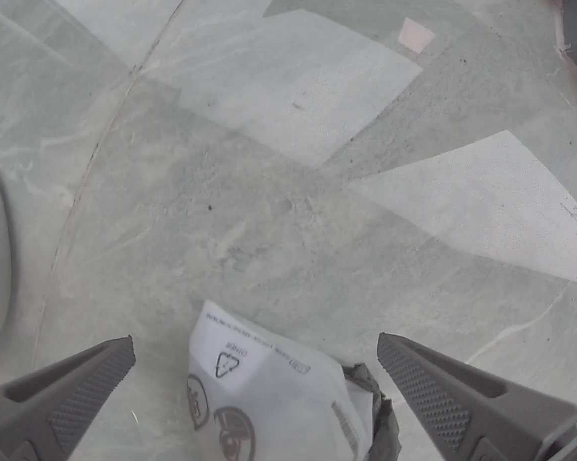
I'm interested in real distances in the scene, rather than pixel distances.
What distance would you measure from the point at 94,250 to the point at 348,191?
15.0 centimetres

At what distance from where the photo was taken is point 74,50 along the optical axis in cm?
11.4

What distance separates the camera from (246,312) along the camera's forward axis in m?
0.139

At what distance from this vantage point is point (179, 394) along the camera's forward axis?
0.462 ft

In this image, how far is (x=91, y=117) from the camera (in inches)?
4.79

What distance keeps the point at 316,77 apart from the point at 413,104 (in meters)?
0.057

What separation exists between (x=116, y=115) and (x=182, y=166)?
0.054 m

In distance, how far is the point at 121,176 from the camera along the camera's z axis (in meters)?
0.127

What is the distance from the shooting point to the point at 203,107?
0.127 meters

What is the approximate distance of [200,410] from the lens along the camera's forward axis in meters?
0.093

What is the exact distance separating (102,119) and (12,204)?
9.5 cm

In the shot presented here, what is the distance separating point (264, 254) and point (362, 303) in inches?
2.36

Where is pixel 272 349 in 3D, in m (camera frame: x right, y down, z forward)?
(-0.005, 0.049, 0.103)

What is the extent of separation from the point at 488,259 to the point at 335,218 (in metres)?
0.102

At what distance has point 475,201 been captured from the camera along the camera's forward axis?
140 millimetres

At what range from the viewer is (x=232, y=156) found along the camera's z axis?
0.431 feet

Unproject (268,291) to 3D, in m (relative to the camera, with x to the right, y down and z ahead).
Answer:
(-0.010, 0.033, 0.139)

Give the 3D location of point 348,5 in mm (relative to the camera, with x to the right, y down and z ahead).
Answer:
(41, -133, 124)
